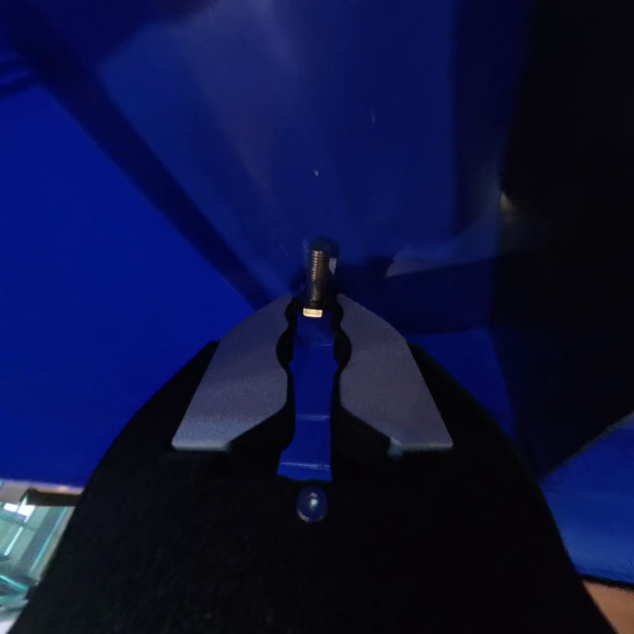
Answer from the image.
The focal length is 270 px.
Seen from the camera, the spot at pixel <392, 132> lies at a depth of 8 centimetres.
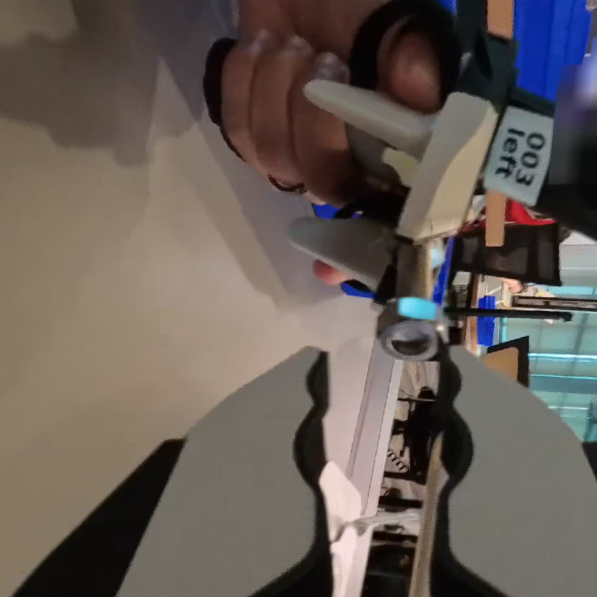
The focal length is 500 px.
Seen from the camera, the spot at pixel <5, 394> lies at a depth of 19 centimetres.
